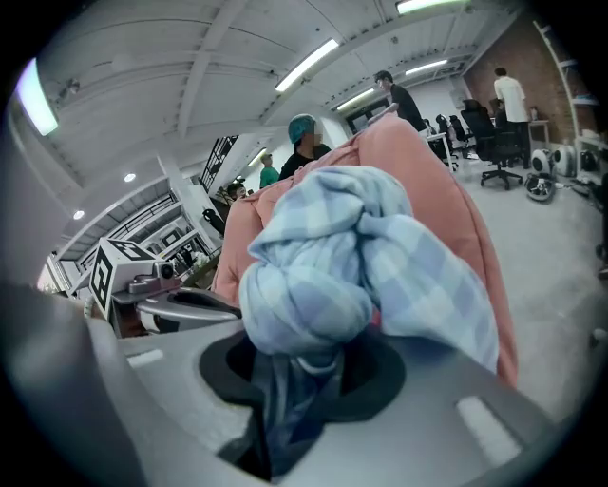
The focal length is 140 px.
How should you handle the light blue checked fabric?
Grip it gently and avoid snagging it.

Estimate the distance that separates the point @ column 351, row 258 and point column 375, row 197. In centimetres, please.
4.2 cm.

Work out how far point column 421, row 255 is from point column 261, row 301. In centimetres, please.
9.0 cm.

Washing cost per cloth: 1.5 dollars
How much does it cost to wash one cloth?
Washing one cloth costs 1.5 dollars.

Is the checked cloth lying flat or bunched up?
The checked cloth is bunched up.

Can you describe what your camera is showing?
My wrist camera shows a light blue checked cloth at my gripper in front of a large pink item, with several people, office chairs and ceiling lights in a workshop-like room behind.

Tell me how far it is between point column 283, row 275 and point column 385, row 296. In centimetres, please.
5.9 cm.

